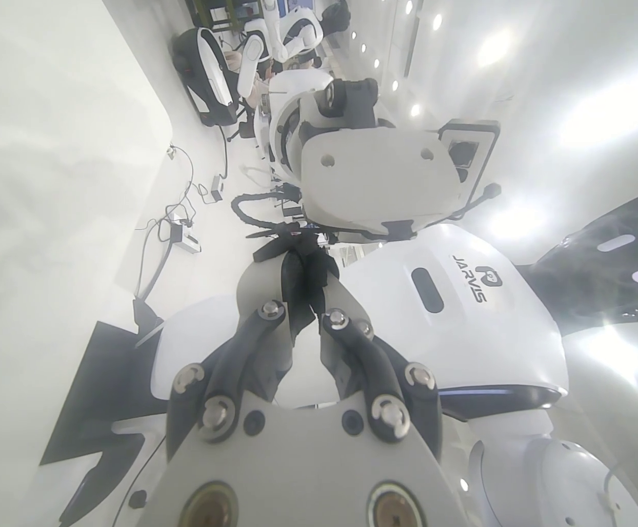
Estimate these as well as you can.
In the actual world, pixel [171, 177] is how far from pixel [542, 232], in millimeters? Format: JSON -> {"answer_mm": 4647}
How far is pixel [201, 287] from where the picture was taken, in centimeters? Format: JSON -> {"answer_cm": 183.7}
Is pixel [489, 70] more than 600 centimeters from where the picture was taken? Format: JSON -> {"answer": false}
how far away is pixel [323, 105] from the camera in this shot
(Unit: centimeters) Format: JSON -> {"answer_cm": 11.2}
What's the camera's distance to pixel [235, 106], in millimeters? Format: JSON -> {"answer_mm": 2312}
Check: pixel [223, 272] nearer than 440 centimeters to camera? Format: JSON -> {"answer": true}
